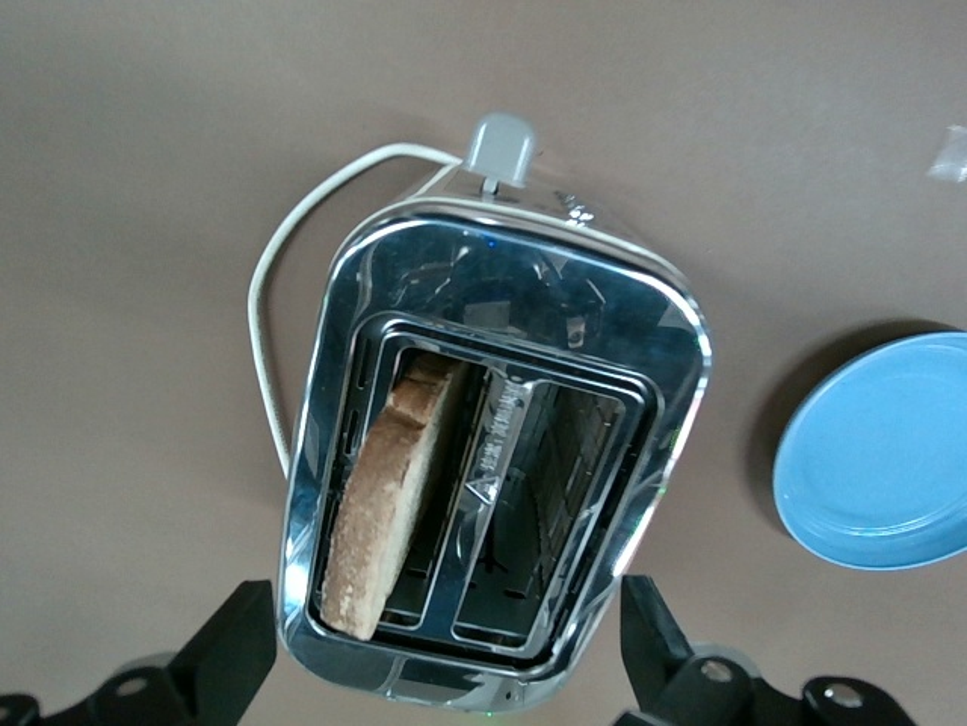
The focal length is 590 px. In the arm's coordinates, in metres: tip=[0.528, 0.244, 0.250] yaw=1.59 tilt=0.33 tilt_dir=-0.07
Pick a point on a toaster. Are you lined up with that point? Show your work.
Toaster: at (491, 271)
Spot straight below the gripper: (467, 445)
Offset right in the image ≈ 0.011 m
Offset up in the image ≈ 0.072 m
Image right, in the arm's axes = (cos(yaw), sin(yaw)) = (cos(1.59), sin(1.59)) = (-0.019, 1.000)
Image up, in the arm's axes = (-sin(yaw), cos(yaw)) = (-1.000, -0.019)
Move = offset right × image right + offset up × image up = 0.011 × (-0.019, 1.000) + 0.072 × (-1.000, -0.019) = (-0.072, 0.010) m
Goal = tip + move = (0.528, 0.244) + (-0.072, 0.010) = (0.456, 0.254) m
Length of the move = √((-0.072)² + 0.010²) = 0.073 m
Lined up (within 0.02 m)? 0.073 ≥ 0.02, so no
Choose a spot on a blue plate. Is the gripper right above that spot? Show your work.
Blue plate: at (871, 462)
Spot straight below the gripper: (467, 445)
Offset right in the image ≈ 0.293 m
Offset up in the image ≈ -0.124 m
Image right, in the arm's axes = (cos(yaw), sin(yaw)) = (cos(1.59), sin(1.59)) = (-0.019, 1.000)
Image up, in the arm's axes = (-sin(yaw), cos(yaw)) = (-1.000, -0.019)
Move = offset right × image right + offset up × image up = 0.293 × (-0.019, 1.000) + (-0.124) × (-1.000, -0.019) = (0.118, 0.295) m
Goal = tip + move = (0.528, 0.244) + (0.118, 0.295) = (0.646, 0.539) m
Length of the move = √(0.118² + 0.295²) = 0.318 m
Lined up (within 0.02 m)? 0.318 ≥ 0.02, so no
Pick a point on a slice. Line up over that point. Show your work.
Slice: at (381, 507)
Spot straight below the gripper: (467, 445)
Offset right in the image ≈ -0.026 m
Offset up in the image ≈ 0.002 m
Image right, in the arm's axes = (cos(yaw), sin(yaw)) = (cos(1.59), sin(1.59)) = (-0.019, 1.000)
Image up, in the arm's axes = (-sin(yaw), cos(yaw)) = (-1.000, -0.019)
Move = offset right × image right + offset up × image up = -0.026 × (-0.019, 1.000) + 0.002 × (-1.000, -0.019) = (-0.002, -0.026) m
Goal = tip + move = (0.528, 0.244) + (-0.002, -0.026) = (0.526, 0.218) m
Length of the move = √((-0.002)² + (-0.026)²) = 0.026 m
Lined up before the move (within 0.02 m)? 0.026 ≥ 0.02, so no
